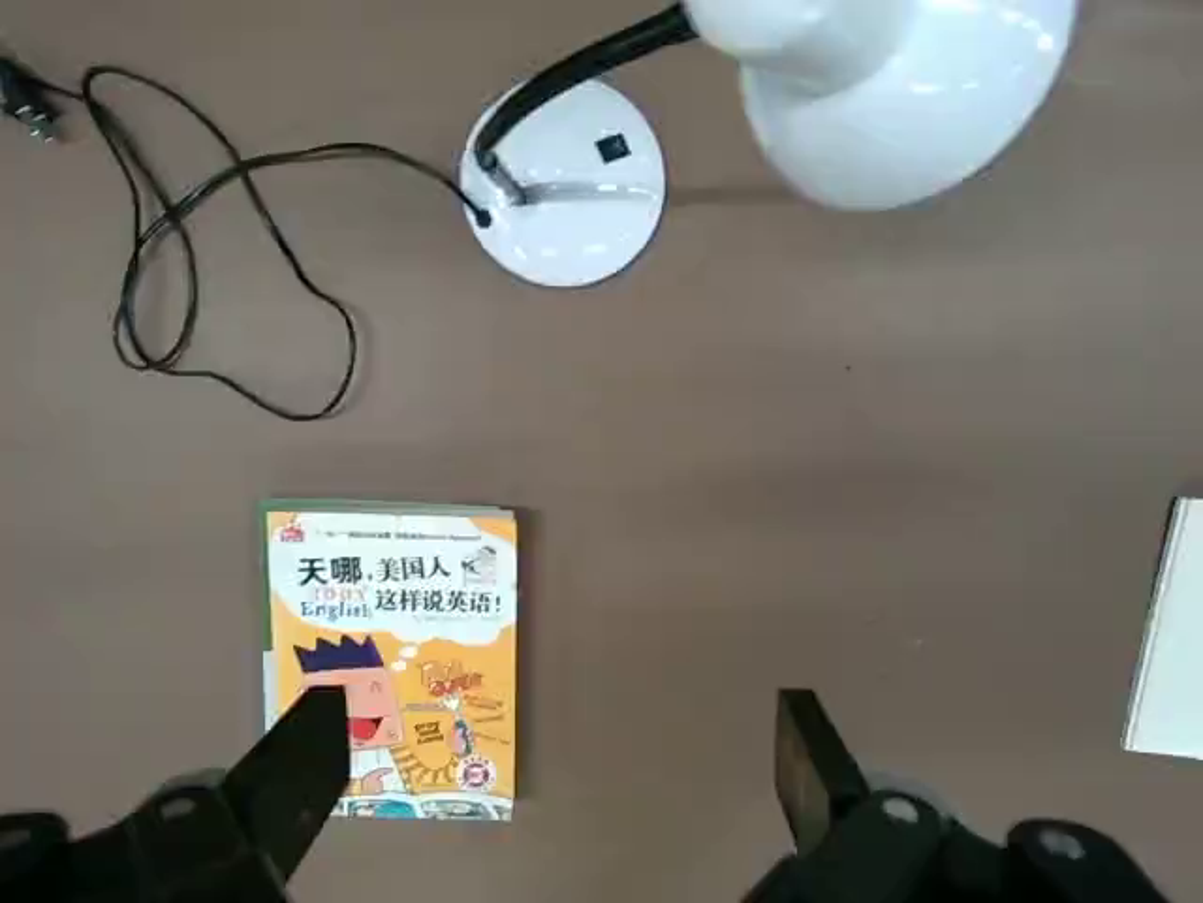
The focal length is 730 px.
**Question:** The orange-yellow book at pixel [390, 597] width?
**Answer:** 18.5 centimeters

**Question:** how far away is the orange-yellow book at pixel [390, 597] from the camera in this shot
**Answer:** 52.1 centimeters

